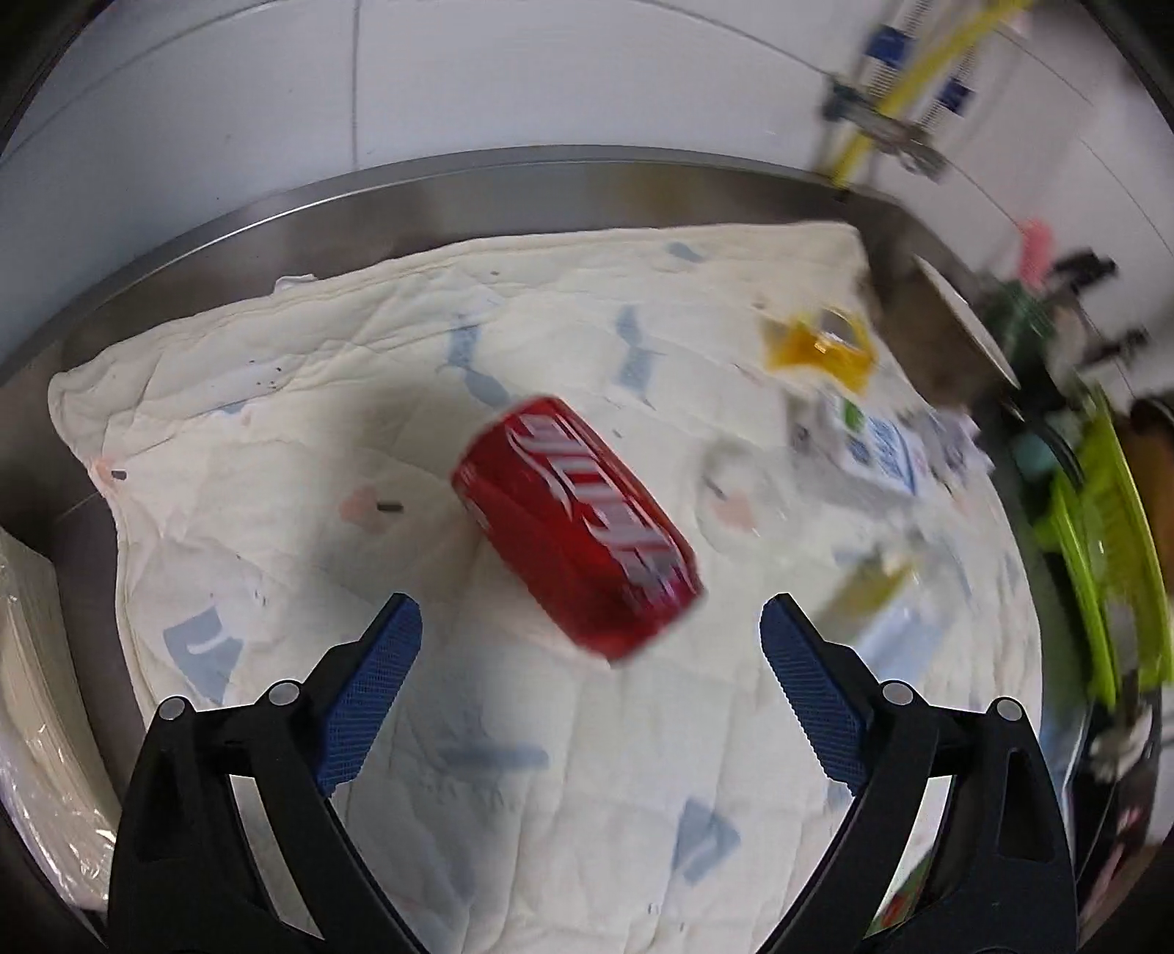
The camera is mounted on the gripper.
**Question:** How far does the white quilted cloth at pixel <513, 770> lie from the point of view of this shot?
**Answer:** 16.8 centimetres.

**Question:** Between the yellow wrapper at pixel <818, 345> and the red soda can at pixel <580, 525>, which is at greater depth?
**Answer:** The yellow wrapper.

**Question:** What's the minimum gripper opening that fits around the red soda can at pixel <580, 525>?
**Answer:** 6.4 centimetres.

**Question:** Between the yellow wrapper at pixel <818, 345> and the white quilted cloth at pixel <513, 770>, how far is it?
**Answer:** 33.6 centimetres.

